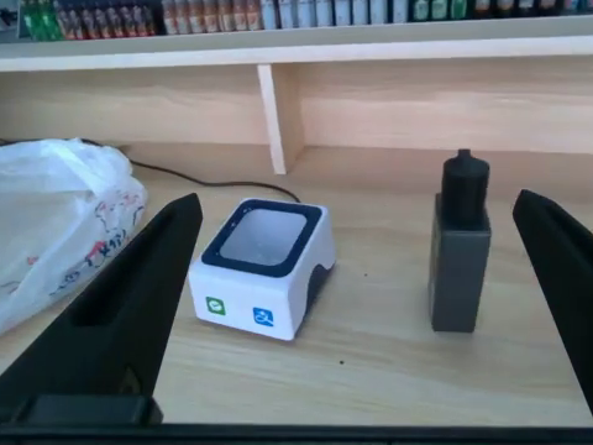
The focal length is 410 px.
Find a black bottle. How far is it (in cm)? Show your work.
Pixel: (462, 230)
Endpoints: (433, 238), (489, 243)
Size in pixels = sqrt((489 - 433)**2 + (243 - 238)**2) = 56 px
Actual size ~ 3.6 cm
Depth = focal length * actual size / size in pixels = 410 * 3.6 / 56 = 26.4 cm
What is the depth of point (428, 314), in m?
0.328
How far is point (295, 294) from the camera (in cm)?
31.8
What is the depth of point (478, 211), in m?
0.270
